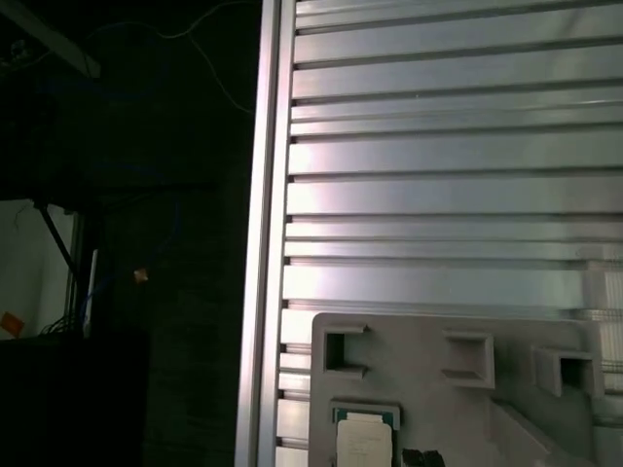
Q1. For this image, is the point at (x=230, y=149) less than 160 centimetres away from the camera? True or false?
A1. true

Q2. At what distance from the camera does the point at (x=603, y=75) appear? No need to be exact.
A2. 33 centimetres

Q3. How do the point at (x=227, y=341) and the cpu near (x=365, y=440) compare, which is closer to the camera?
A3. the cpu near (x=365, y=440)

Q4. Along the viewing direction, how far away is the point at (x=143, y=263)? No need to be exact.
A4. 117 centimetres

